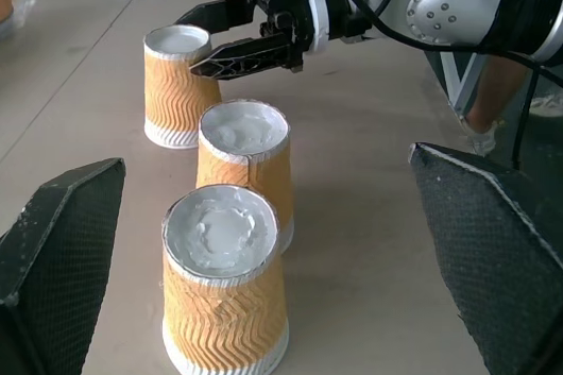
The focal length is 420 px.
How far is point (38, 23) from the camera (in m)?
0.545
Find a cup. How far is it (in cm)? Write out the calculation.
Location: (225, 324)
Opposite edges: (164, 288), (283, 288)
Span in the image = 283 - 164 = 119 px
Physical span ~ 5.4 cm
Distance from the camera = focal length * physical span / span in the image = 420 * 5.4 / 119 = 19.1 cm
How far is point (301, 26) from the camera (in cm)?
29.7
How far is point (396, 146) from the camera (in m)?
0.344
